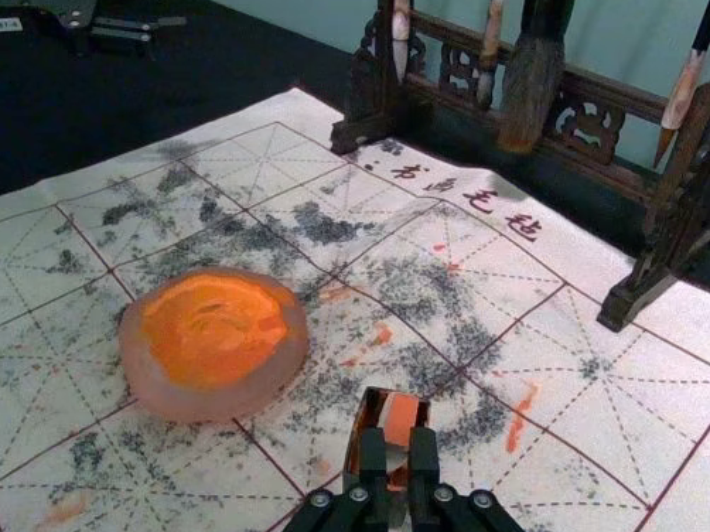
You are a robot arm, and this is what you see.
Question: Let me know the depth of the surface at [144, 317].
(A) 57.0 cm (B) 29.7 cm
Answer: B

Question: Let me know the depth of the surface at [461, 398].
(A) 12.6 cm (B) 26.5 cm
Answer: B

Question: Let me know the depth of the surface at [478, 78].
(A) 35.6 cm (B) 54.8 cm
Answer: A

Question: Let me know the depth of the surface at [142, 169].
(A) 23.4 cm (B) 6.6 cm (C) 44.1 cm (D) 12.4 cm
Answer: C

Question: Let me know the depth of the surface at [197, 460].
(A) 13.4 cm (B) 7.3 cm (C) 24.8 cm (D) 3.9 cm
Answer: C

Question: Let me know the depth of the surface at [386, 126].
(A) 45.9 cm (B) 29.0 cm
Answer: A

